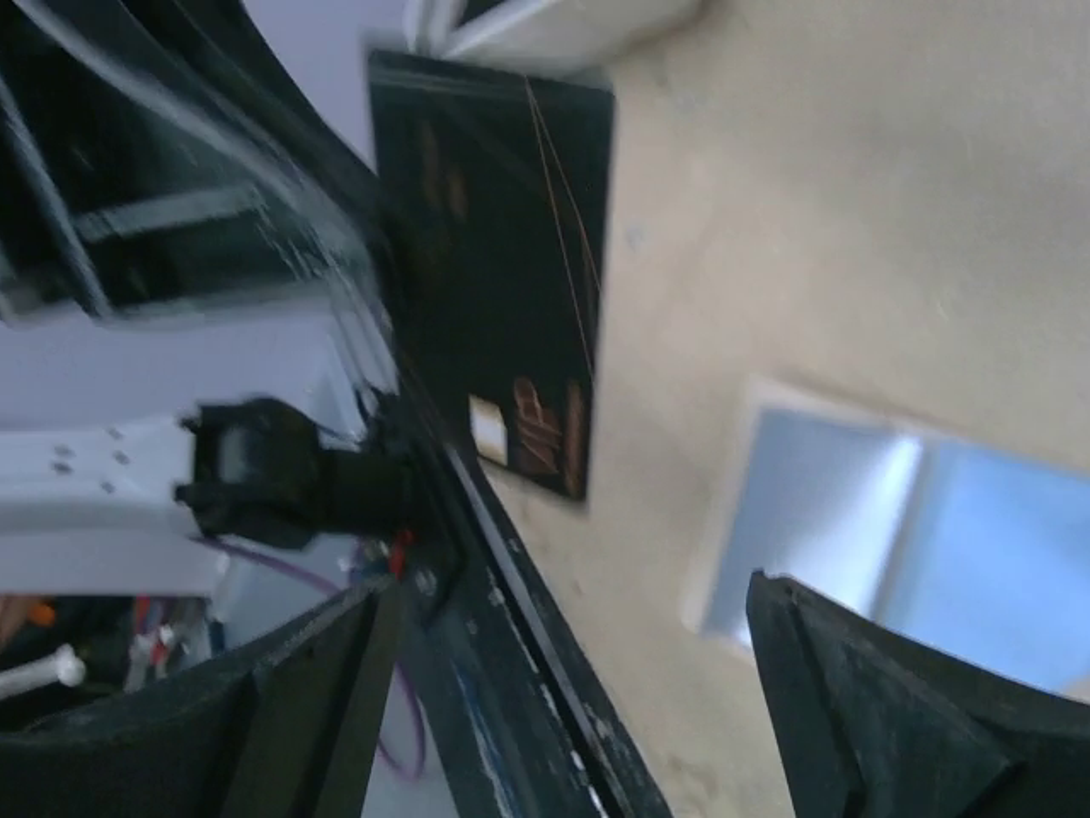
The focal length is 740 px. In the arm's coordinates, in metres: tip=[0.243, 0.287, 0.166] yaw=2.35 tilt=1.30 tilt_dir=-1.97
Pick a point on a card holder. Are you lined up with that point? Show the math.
Card holder: at (1009, 546)
Spot straight below the gripper: (944, 580)
Error right in the image ~ 0.021 m
Error up in the image ~ 0.009 m
Image right, in the arm's axes = (cos(yaw), sin(yaw)) = (cos(2.35), sin(2.35)) = (-0.703, 0.711)
Image up, in the arm's axes = (-sin(yaw), cos(yaw)) = (-0.711, -0.703)
Move = error right * image right + error up * image up = 0.021 * (-0.703, 0.711) + 0.009 * (-0.711, -0.703) = (-0.021, 0.009) m
New position = tip + move = (0.243, 0.287) + (-0.021, 0.009) = (0.222, 0.296) m
Length of the move = sqrt((-0.021)**2 + 0.009**2) = 0.023 m
Lined up (within 0.02 m)? 0.023 >= 0.02, so no
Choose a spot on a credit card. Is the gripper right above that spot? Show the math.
Credit card: at (506, 254)
Spot straight below the gripper: (944, 580)
Error right in the image ~ 0.001 m
Error up in the image ~ 0.059 m
Image right, in the arm's axes = (cos(yaw), sin(yaw)) = (cos(2.35), sin(2.35)) = (-0.703, 0.711)
Image up, in the arm's axes = (-sin(yaw), cos(yaw)) = (-0.711, -0.703)
Move = error right * image right + error up * image up = 0.001 * (-0.703, 0.711) + 0.059 * (-0.711, -0.703) = (-0.043, -0.041) m
New position = tip + move = (0.243, 0.287) + (-0.043, -0.041) = (0.200, 0.246) m
Length of the move = sqrt((-0.043)**2 + (-0.041)**2) = 0.059 m
Lined up (within 0.02 m)? 0.059 >= 0.02, so no
